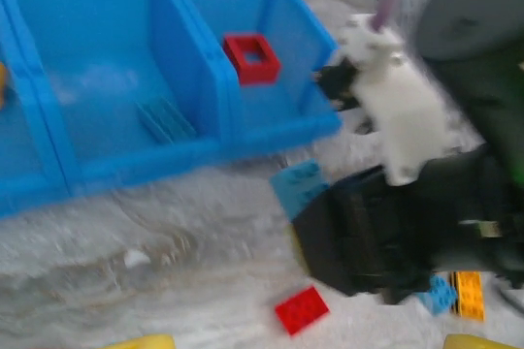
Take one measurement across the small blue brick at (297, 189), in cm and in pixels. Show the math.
Physical size ~ 3.5 cm
Endpoints: (279, 199), (323, 176)
Size in the image = sqrt((323 - 279)**2 + (199 - 176)**2) = 50 px
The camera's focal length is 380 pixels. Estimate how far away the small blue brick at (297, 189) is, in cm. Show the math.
Depth = focal length * physical size / size in the image = 380 * 3.5 / 50 = 26.6 cm
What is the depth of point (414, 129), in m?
0.181
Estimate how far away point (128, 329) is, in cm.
32.2
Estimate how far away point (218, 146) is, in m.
0.383
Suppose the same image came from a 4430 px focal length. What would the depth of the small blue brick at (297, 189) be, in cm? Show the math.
Depth = focal length * physical size / size in the image = 4430 * 3.5 / 50 = 310.1 cm
